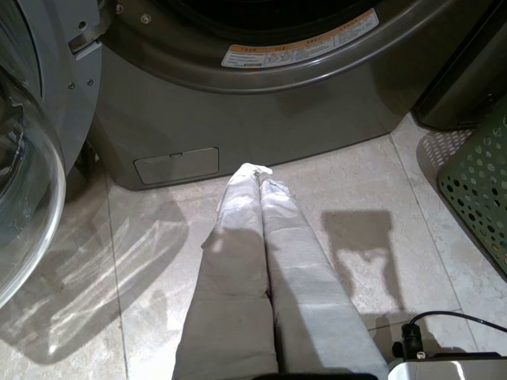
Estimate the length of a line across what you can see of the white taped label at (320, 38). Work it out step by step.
Real span ≈ 23.5 cm
Edge pixels: (222, 64), (377, 24)
Span in the image = √((377 − 222)² + (64 − 24)²) = 160 px
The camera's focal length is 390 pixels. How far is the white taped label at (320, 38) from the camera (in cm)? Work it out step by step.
Distance from the camera = focal length × real span / span in the image = 390 × 23.5 / 160 = 57.3 cm
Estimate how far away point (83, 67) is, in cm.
37.7
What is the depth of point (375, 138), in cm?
89.0
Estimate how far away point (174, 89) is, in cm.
53.9
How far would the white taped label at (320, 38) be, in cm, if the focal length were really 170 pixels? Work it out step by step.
Distance from the camera = focal length × real span / span in the image = 170 × 23.5 / 160 = 25.0 cm
